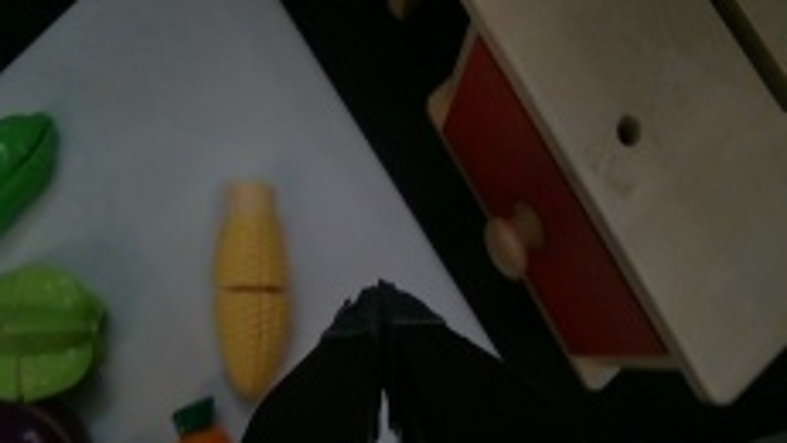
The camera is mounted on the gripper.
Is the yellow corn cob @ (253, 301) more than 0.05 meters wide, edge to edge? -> no
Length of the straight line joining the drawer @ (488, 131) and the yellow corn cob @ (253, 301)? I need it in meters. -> 0.128 meters
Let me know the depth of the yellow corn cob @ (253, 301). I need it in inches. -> 10.2 inches
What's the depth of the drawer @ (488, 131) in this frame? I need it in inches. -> 10.0 inches
